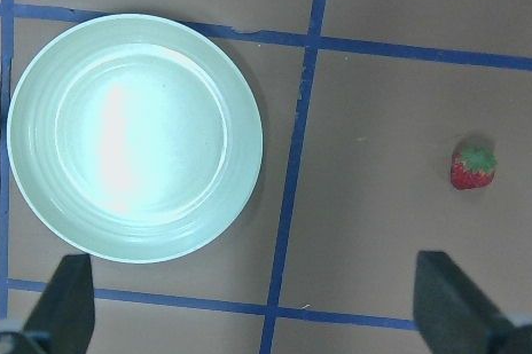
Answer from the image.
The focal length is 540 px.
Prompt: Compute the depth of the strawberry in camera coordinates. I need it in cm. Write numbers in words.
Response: Forty-one centimetres.

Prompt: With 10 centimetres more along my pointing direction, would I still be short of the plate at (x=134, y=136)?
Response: Yes.

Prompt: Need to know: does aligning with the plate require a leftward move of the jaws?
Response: Yes.

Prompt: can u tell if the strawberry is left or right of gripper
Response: Right.

